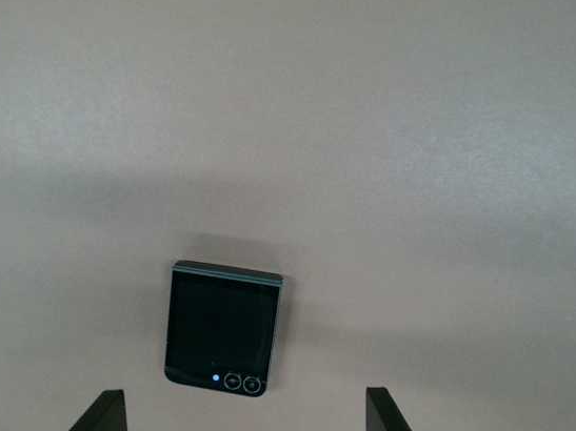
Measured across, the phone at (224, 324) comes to 3 inches.
